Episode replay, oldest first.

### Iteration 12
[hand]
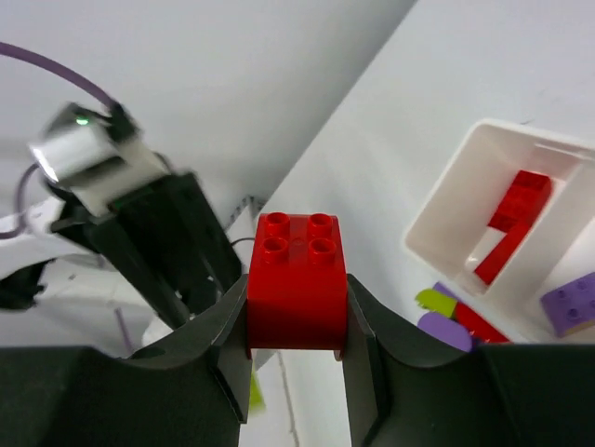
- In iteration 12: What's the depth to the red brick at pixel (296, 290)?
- 11.4 centimetres

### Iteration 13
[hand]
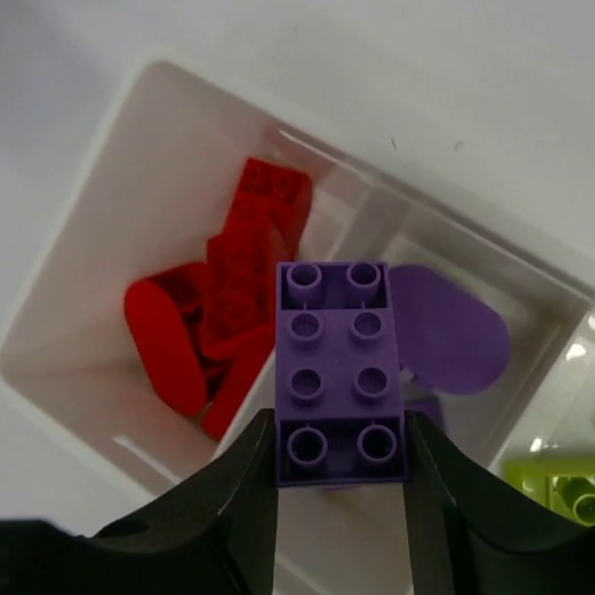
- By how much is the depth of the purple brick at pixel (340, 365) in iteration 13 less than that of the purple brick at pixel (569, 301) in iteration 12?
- 14.8 centimetres
